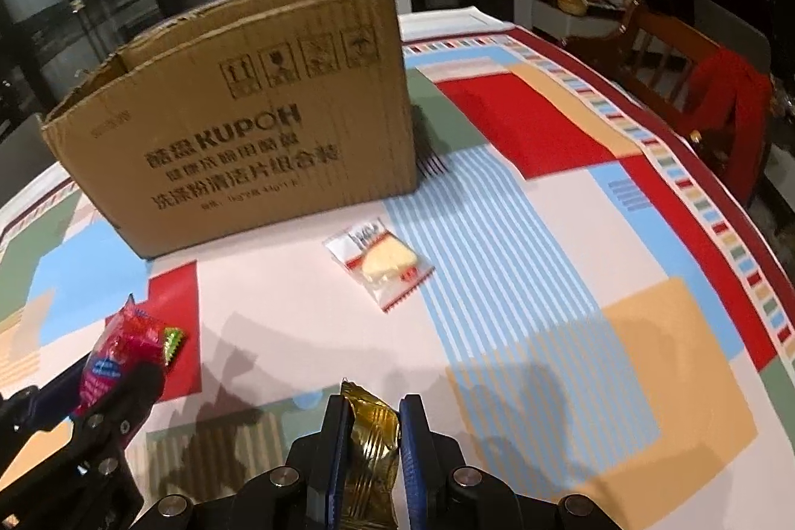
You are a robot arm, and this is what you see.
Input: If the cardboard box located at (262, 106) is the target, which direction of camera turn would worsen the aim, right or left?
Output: right
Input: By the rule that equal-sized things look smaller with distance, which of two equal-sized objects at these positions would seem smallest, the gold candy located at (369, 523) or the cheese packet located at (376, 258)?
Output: the cheese packet
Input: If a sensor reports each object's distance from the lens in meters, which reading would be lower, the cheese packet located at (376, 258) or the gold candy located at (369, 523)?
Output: the gold candy
